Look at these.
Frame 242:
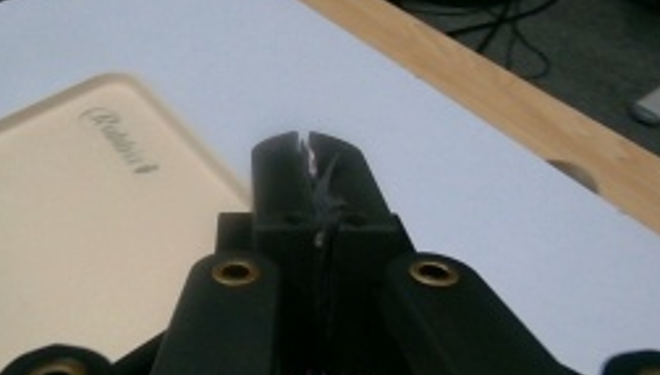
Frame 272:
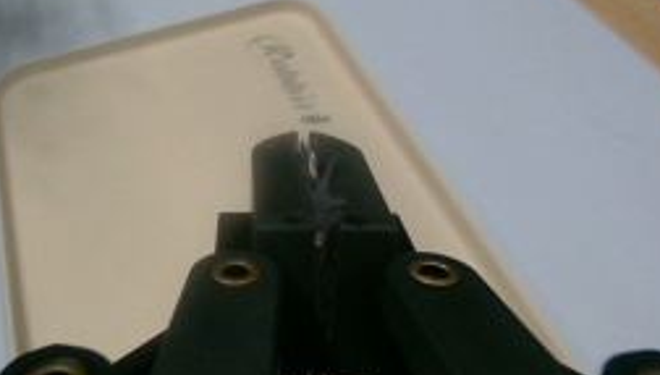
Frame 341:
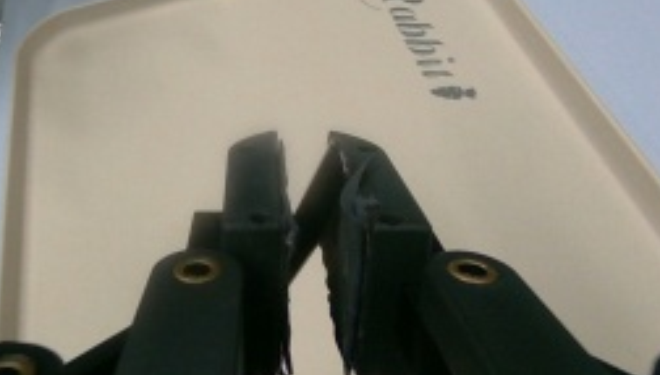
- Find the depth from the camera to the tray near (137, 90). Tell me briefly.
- That's 28.8 centimetres.
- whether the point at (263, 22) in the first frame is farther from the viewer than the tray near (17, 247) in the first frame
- yep
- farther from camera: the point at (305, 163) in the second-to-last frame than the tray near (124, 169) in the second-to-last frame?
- nope
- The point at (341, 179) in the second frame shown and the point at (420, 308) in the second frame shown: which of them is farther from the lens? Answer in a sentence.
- The point at (341, 179) in the second frame shown is deeper.
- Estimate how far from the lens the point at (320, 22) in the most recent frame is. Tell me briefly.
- Estimated at 30.9 centimetres.
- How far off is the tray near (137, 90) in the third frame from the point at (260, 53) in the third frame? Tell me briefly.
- approx 6.8 centimetres
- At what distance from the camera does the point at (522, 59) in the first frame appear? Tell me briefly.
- 163.8 centimetres.
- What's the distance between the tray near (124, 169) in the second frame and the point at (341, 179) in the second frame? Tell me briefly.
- It comes to 29.8 centimetres.
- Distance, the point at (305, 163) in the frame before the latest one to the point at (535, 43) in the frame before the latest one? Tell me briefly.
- Looks like 41.2 centimetres.
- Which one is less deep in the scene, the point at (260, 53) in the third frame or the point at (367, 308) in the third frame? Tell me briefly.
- It's the point at (367, 308) in the third frame.
